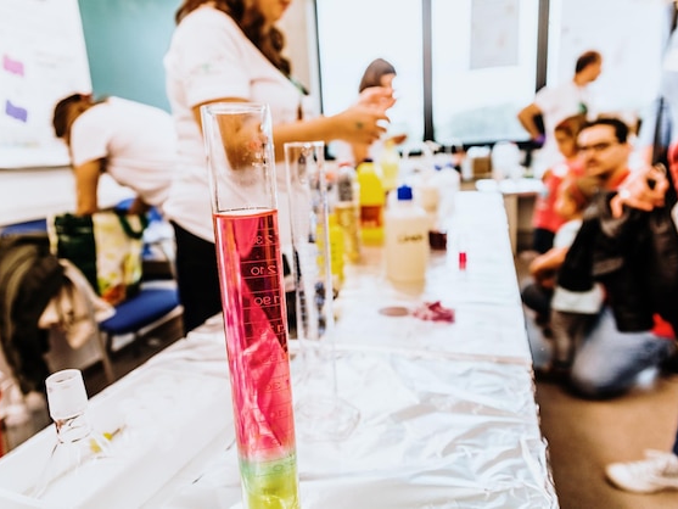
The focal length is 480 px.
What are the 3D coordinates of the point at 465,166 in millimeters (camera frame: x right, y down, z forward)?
(936, -653, 3600)

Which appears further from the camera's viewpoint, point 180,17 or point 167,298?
point 167,298

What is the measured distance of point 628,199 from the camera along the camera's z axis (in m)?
1.44

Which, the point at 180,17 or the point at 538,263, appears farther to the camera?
the point at 538,263

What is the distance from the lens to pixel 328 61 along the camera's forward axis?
416 cm

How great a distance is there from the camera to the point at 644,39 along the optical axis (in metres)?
3.28

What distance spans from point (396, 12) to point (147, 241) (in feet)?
9.00

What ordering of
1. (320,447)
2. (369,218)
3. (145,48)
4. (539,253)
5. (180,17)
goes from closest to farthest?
(320,447), (180,17), (369,218), (145,48), (539,253)

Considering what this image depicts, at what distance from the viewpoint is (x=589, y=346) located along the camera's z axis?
2.10m

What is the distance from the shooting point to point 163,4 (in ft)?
8.26

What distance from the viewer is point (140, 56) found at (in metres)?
2.36

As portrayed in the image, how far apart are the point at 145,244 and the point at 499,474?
212 centimetres

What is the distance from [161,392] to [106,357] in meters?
1.37

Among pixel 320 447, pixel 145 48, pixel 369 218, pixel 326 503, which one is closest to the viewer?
pixel 326 503

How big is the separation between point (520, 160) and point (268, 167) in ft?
11.9

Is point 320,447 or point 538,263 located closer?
point 320,447

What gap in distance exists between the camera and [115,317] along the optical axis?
1854 mm

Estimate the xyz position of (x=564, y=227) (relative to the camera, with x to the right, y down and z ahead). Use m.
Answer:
(1.16, -0.14, 2.52)

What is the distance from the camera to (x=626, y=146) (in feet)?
7.87

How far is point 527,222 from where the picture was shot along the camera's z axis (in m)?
3.67

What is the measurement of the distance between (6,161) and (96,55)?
26.5 inches

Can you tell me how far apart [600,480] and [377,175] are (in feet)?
3.83

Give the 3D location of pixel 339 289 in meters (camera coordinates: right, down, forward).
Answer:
(0.00, 0.08, 1.07)
